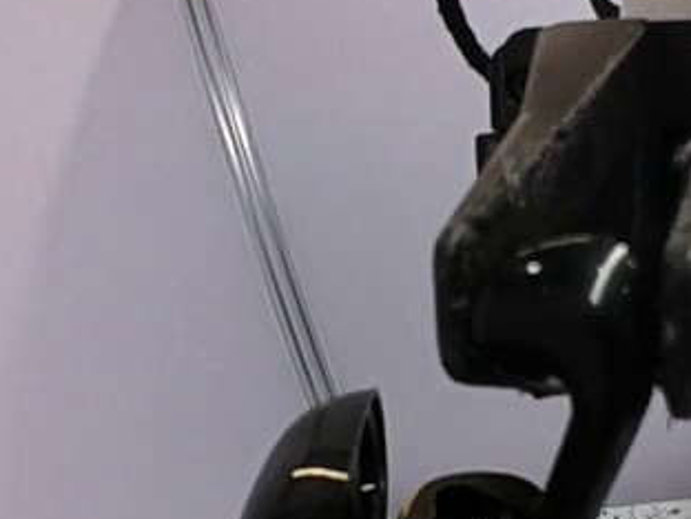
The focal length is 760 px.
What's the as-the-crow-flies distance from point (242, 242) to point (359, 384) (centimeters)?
Best guess: 23.7 centimeters.

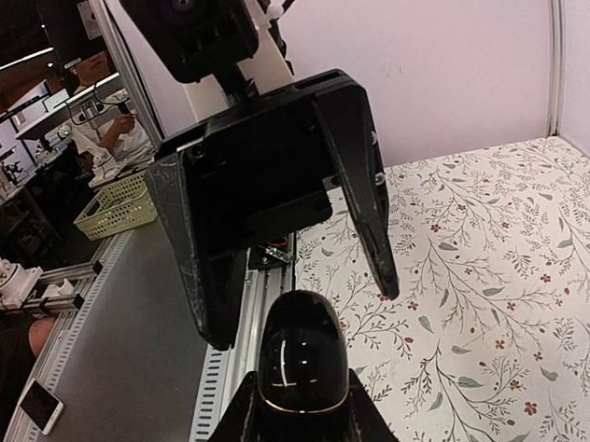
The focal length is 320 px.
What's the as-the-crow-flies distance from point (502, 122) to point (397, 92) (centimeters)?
Best guess: 30.5 centimeters.

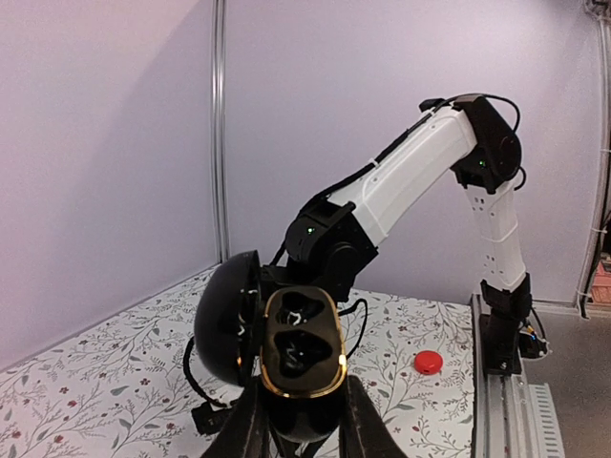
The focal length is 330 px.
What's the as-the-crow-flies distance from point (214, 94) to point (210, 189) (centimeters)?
Best guess: 28.3 centimeters.

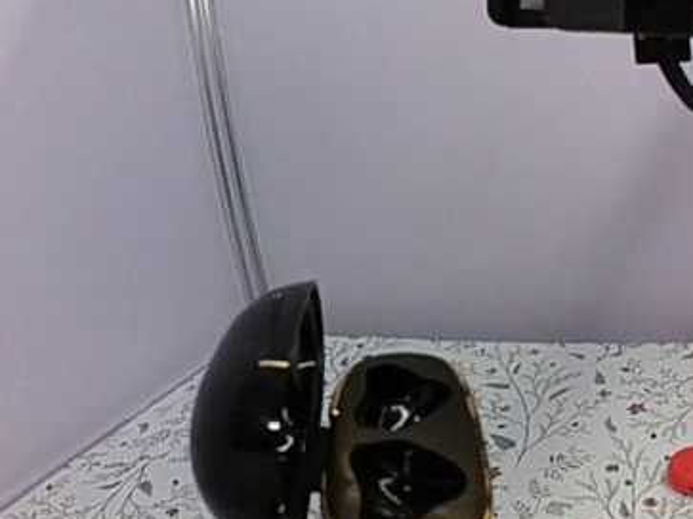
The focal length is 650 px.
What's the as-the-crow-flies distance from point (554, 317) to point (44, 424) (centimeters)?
Best guess: 63.3 centimeters.

